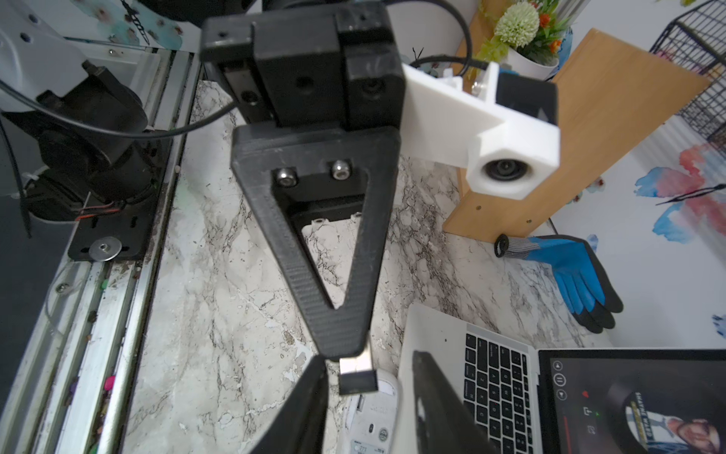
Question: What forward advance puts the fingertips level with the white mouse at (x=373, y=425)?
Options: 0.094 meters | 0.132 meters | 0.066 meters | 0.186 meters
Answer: 0.094 meters

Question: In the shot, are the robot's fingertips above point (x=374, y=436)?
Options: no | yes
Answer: yes

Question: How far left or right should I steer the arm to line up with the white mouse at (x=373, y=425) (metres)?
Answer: 0.007 meters to the right

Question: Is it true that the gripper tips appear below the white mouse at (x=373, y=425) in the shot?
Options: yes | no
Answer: no

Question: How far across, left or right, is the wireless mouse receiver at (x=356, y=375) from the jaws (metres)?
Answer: 0.003 meters to the left

